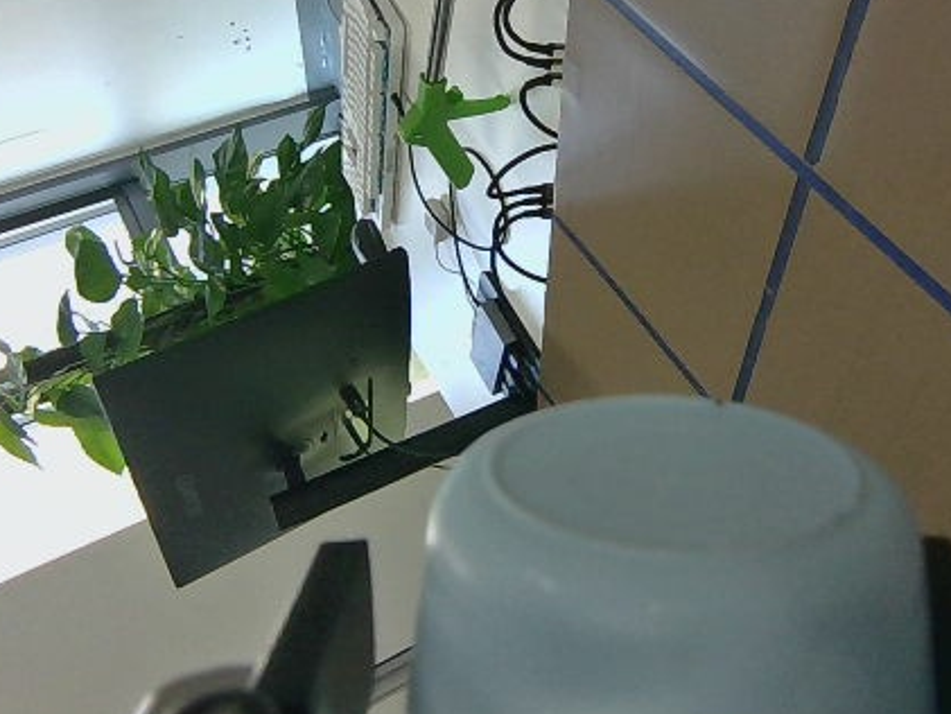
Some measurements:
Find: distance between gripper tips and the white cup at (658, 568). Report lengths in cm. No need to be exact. 5
